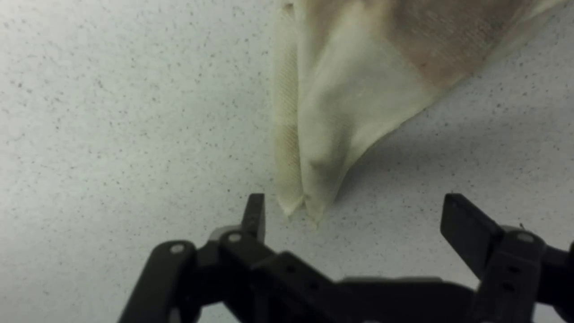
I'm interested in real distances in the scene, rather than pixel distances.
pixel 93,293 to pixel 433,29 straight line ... 13.2 inches
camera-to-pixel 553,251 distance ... 4.5 inches
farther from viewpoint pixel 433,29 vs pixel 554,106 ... pixel 554,106
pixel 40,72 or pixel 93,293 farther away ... pixel 93,293
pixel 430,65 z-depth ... 6.3 inches
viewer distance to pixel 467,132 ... 9.2 inches
